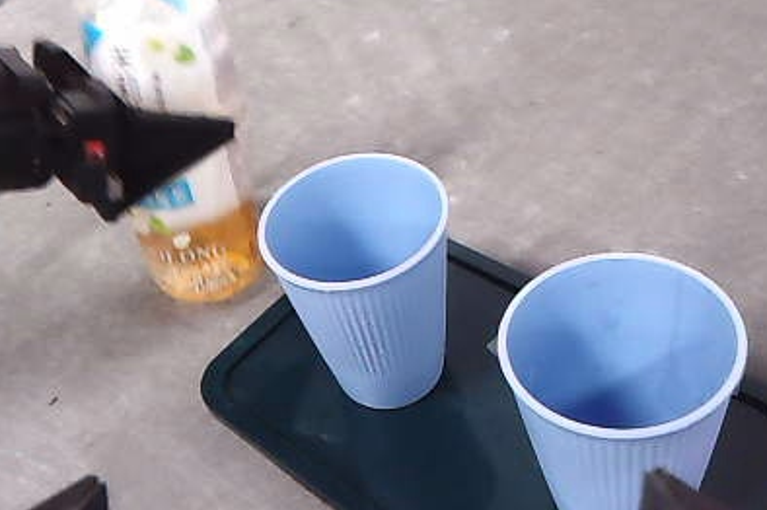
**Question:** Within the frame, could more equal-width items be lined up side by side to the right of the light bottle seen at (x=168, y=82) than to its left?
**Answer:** yes

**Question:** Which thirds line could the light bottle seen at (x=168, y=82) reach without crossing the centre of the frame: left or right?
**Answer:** left

